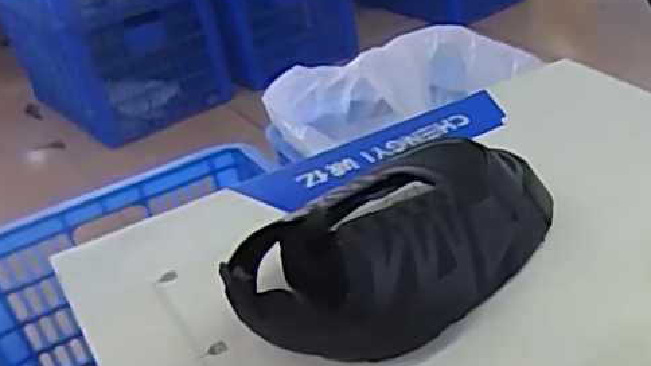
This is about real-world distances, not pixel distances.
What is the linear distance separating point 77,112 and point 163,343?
228.4 centimetres

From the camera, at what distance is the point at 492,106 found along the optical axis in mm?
726

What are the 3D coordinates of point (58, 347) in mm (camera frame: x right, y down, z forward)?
(-358, 228, 1145)

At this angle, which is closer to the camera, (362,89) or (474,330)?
(474,330)

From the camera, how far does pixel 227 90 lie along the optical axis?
282.3 cm

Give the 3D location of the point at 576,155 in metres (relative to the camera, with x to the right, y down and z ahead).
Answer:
(0.303, -0.034, 0.906)

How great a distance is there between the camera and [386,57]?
3.747 ft

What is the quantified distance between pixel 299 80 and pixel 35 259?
416 millimetres

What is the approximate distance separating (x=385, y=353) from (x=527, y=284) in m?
0.118

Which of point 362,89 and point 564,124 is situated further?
point 362,89

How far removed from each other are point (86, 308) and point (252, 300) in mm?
198

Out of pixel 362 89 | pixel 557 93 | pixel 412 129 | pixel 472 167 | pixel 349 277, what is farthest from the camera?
pixel 362 89

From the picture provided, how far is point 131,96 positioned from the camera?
8.289ft

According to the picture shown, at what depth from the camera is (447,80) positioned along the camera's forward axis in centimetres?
117.1

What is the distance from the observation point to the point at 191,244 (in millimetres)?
624

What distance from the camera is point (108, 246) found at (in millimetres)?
666

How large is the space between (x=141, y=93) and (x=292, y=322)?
2.212m

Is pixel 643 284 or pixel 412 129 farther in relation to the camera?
pixel 412 129

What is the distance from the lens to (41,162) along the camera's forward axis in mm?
2679

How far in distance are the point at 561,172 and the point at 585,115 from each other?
0.091 metres

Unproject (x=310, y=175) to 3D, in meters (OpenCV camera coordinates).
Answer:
(-0.011, -0.006, 0.706)

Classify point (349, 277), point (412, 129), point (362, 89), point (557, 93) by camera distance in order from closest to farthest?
1. point (349, 277)
2. point (412, 129)
3. point (557, 93)
4. point (362, 89)

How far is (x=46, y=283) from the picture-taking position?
1.086 meters
